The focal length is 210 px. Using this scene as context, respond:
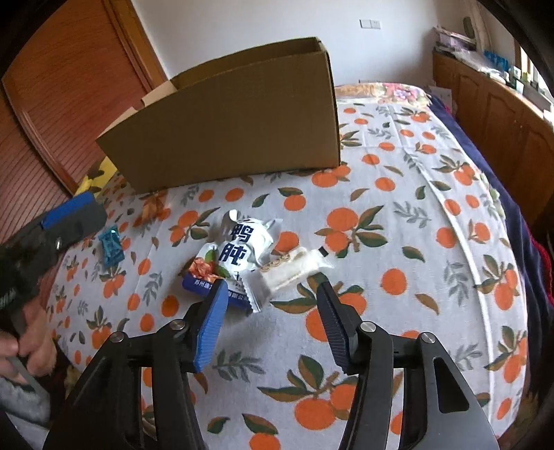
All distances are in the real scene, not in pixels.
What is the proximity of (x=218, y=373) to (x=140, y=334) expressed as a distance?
90 millimetres

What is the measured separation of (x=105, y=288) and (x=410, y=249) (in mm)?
325

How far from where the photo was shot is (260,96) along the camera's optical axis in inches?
6.07

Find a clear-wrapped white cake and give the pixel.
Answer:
[294,270]

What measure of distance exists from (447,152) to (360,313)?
22.7cm

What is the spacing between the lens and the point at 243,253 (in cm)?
16.1

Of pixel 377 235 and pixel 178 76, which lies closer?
pixel 377 235

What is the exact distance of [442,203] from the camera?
15.1cm

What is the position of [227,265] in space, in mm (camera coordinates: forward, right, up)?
(158, -33, -27)

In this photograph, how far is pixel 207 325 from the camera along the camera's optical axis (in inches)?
3.13

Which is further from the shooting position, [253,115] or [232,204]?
[232,204]

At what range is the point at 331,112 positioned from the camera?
0.159 meters

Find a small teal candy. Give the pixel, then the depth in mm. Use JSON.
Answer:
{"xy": [111, 246], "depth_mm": 223}

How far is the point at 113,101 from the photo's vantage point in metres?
0.654

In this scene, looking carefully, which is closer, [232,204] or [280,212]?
[280,212]

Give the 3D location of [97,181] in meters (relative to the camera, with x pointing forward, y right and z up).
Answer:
(0.518, -0.575, 0.157)

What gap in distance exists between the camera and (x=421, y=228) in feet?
0.480

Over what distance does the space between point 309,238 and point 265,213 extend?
0.167 ft

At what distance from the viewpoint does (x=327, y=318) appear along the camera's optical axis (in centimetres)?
9.5

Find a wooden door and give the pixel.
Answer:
(62, 104)
